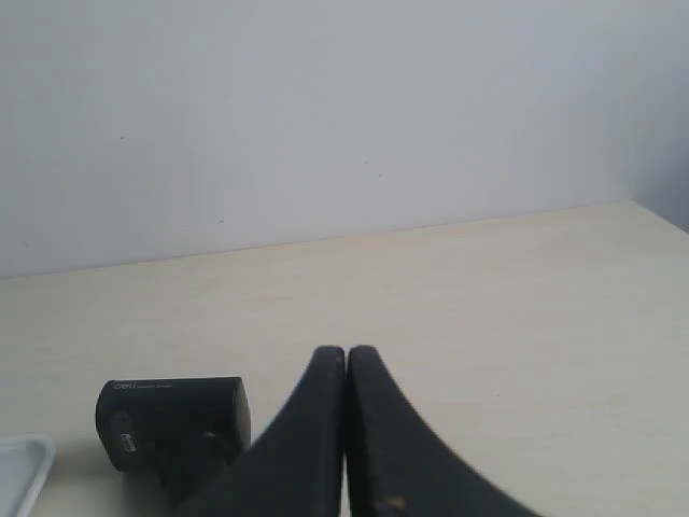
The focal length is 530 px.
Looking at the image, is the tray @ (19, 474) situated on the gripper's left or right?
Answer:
left
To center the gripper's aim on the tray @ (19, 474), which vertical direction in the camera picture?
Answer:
down
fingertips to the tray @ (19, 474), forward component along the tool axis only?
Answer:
20.6cm
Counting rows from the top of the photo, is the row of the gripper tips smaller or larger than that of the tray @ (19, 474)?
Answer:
smaller
